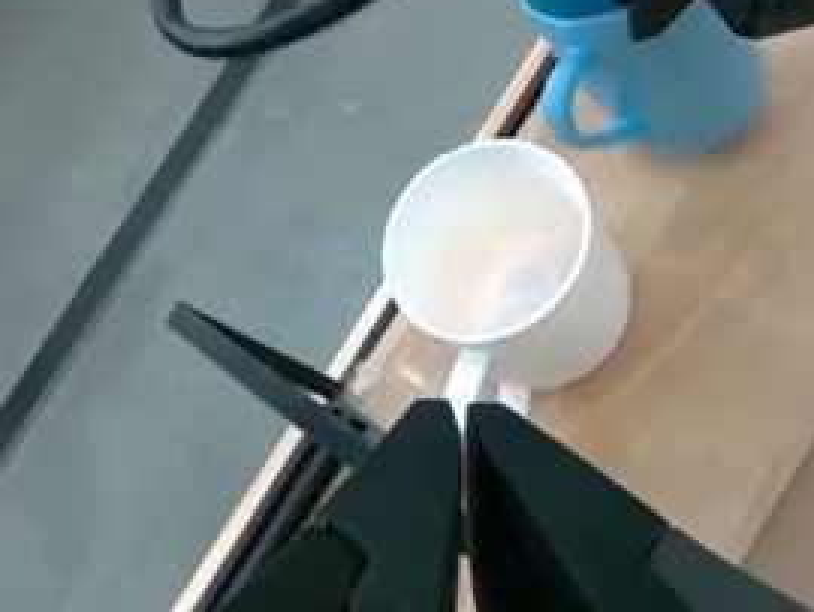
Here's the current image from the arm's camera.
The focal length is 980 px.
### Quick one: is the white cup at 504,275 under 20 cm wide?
Yes

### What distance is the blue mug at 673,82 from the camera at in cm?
39.7 cm

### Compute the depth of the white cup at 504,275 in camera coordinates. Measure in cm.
37.7 cm

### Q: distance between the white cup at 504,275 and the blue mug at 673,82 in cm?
10.8 cm

